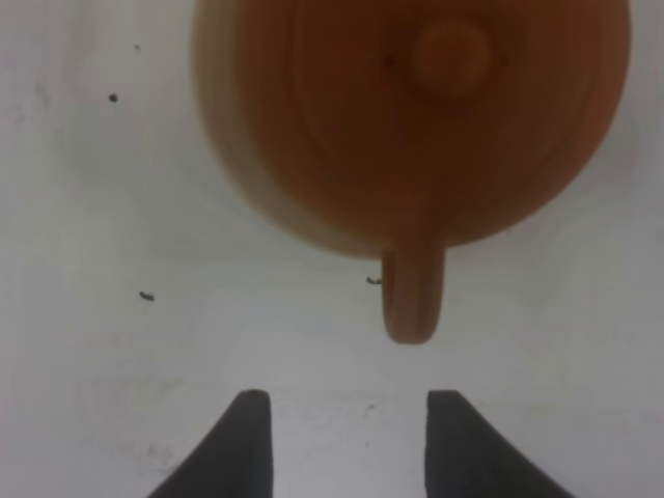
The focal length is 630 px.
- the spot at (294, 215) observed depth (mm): 178
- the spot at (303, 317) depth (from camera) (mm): 194
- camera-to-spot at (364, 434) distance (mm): 207
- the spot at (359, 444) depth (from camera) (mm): 208
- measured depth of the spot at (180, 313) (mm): 190
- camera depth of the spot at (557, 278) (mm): 199
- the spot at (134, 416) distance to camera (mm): 198
